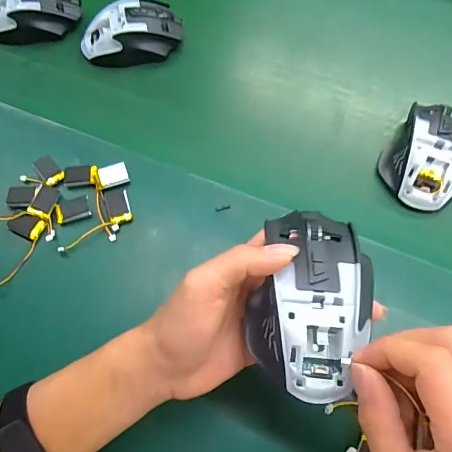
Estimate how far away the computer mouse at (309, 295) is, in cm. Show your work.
Edges: (309, 211), (309, 404)
Real size ≈ 11.7 cm
Apparent size = 404 − 211 = 193 px
Focal length ≈ 410 px
Depth = focal length × real size ÷ apparent size = 410 × 11.7 ÷ 193 = 24.9 cm
